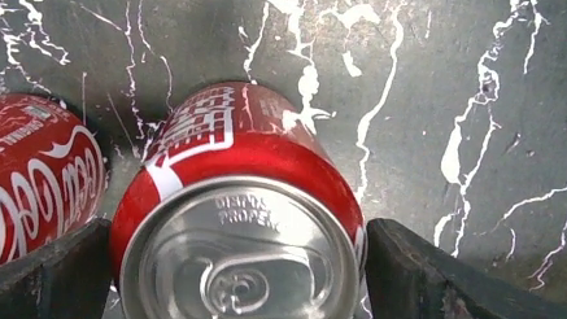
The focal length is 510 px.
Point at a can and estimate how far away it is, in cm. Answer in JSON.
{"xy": [236, 243], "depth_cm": 11.2}
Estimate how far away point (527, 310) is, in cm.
8.0
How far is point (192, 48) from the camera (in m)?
0.21
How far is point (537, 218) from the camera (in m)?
0.24
